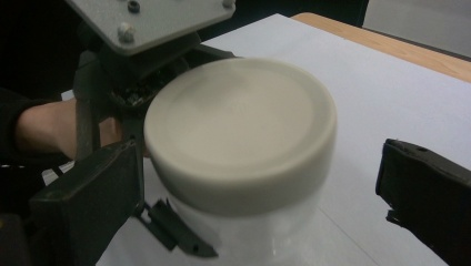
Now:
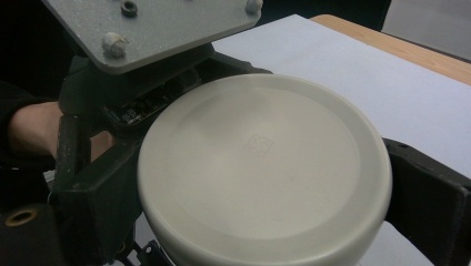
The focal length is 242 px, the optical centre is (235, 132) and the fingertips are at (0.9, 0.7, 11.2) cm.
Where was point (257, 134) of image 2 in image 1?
[237, 102]
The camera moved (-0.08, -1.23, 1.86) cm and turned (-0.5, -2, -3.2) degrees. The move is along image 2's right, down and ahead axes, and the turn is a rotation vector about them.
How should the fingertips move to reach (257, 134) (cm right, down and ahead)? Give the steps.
Match in image 1: (237, 102)
Lens distortion: small
Without the rotation = (237, 102) rotated by (0.5, 2, 3.2) degrees = (247, 100)
Shift in y = 100 - 134 = -34 px
Pixels from centre = 100 - 132 = -32 px
Depth = (focal length * move down - pixels from centre * move ahead) / shift = (242 * (-1.23) - (-32) * 1.86) / (-34) = (-297.66 - (-59.52)) / (-34) = -238.14 / (-34) = 7.0 cm
Right of the camera = (x - centre x) * depth / focal length = (257 - 235) * 7.0 / 242 = 0.6 cm
Down from the camera = (y - centre y) * depth / focal length = (134 - 132) * 7.0 / 242 = 0.1 cm
Offset = (right, down, depth) - fingertips = (0.6, 0.1, 7.0) - (0.9, 0.7, 11.2) = (-0.3, -0.6, -4.2) cm
Between the fingers? no
